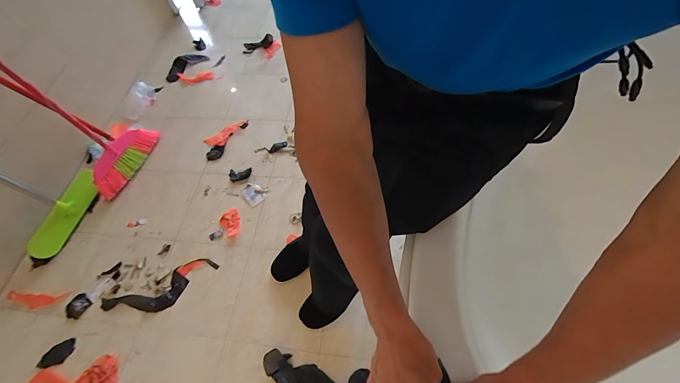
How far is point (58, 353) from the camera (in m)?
0.949
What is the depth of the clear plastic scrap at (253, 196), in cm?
119.9
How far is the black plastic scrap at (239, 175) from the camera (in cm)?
124.6
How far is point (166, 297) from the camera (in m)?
1.021
